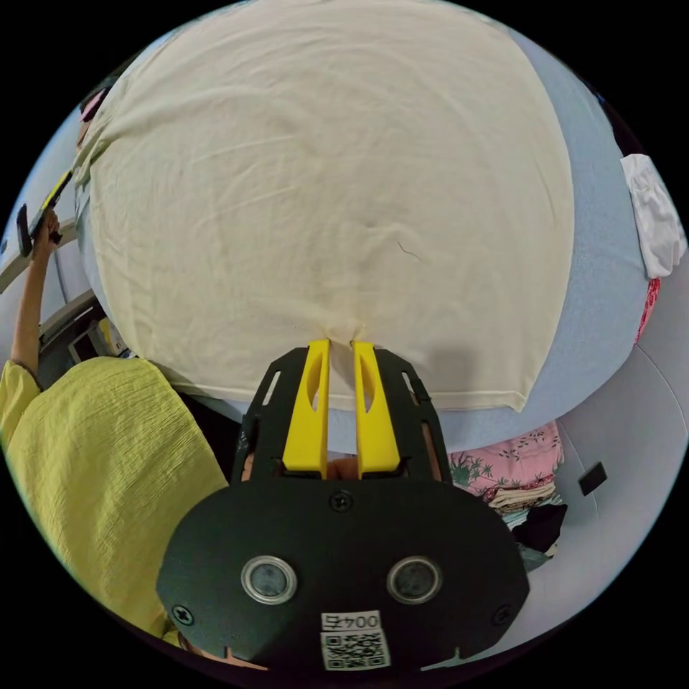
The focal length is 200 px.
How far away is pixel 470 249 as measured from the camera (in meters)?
0.147

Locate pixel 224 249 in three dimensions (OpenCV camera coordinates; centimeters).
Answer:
(-12.7, -10.5, 16.9)

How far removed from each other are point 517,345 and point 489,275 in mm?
103

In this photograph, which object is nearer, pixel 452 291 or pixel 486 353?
pixel 452 291

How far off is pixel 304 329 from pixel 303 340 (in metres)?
0.015

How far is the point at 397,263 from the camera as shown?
165mm

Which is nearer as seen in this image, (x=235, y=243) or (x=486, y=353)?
(x=235, y=243)

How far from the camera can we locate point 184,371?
0.282 metres

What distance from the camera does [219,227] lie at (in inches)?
6.14

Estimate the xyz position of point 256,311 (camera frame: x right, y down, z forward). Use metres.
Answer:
(-0.100, -0.043, 0.206)

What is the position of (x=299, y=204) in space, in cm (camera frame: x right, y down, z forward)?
(-4.1, -12.7, 14.4)

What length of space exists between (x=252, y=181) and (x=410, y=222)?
14.8cm

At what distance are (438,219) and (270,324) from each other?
0.647 ft

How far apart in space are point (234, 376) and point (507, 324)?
0.363 meters

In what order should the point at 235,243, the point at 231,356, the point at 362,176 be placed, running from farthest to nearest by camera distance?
the point at 231,356, the point at 235,243, the point at 362,176

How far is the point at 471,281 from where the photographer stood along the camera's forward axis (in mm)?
163

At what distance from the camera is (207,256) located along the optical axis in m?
0.174

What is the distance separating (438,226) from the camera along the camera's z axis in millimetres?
141

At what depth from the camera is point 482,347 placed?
0.654 feet

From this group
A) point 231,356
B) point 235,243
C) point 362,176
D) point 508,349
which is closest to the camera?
point 362,176

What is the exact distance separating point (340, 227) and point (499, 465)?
1.203 metres

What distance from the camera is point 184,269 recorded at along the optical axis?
0.600 ft
